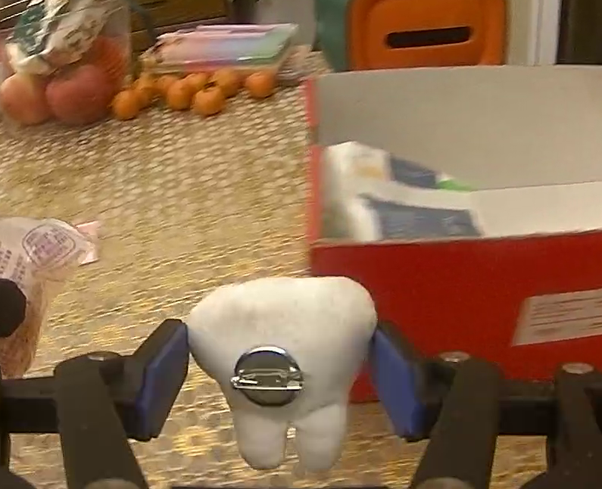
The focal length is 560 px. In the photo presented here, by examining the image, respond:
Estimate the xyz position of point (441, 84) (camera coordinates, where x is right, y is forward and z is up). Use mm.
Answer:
(103, 392, 115)

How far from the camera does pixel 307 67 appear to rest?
0.720 m

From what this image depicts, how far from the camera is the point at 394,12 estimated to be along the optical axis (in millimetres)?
518

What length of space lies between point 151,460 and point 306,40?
5.569 ft

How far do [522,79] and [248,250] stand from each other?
24.2 centimetres

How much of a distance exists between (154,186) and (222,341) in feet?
1.267

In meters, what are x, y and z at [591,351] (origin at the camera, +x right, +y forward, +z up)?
(0.154, 0.269, -0.059)

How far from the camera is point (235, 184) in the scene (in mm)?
487

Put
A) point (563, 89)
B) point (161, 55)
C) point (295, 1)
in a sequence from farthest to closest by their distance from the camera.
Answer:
point (295, 1) > point (161, 55) > point (563, 89)

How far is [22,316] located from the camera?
138 millimetres

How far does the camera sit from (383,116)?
40.6 centimetres

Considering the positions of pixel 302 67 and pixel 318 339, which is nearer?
pixel 318 339

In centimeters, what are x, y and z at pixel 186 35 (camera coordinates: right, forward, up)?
(-15.3, 71.1, 27.9)

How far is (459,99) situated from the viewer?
39.9 centimetres

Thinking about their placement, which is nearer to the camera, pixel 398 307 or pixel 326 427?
pixel 326 427

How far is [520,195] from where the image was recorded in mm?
435

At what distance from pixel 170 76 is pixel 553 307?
546mm

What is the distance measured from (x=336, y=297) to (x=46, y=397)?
0.233 feet

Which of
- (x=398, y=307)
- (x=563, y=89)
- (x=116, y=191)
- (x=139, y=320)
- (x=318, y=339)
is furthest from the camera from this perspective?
(x=116, y=191)

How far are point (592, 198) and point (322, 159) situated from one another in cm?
24.6

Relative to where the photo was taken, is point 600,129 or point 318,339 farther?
point 600,129

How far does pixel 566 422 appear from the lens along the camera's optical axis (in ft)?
0.238

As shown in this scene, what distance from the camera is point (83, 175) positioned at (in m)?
0.525
